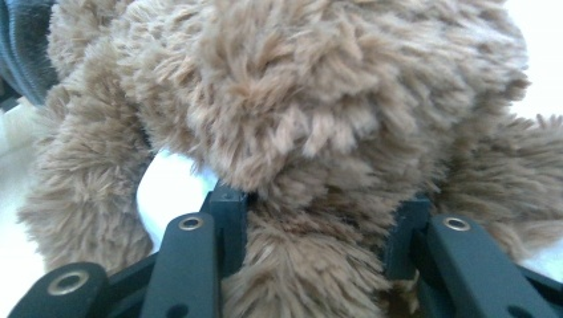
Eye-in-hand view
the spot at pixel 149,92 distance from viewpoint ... 3.3 in
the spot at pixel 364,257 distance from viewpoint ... 2.9 in
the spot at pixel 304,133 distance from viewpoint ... 2.5 in
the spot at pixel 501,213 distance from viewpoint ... 3.4 in
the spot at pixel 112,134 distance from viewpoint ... 4.0 in
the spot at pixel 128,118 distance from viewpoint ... 4.1 in
